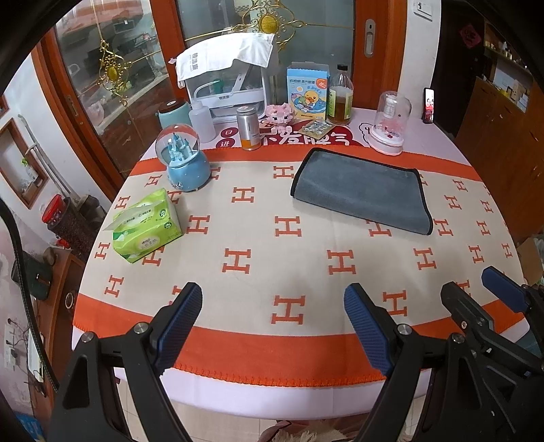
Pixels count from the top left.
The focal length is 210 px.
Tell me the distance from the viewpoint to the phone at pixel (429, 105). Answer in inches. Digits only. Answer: 21.9
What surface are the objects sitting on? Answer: They are on a table covered with a cream cloth that has orange borders and a repeated orange pattern.
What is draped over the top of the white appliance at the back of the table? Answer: A white cloth
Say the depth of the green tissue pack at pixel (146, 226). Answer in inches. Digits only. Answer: 12.9
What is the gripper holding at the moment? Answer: Nothing
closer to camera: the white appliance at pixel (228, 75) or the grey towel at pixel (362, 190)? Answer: grey towel
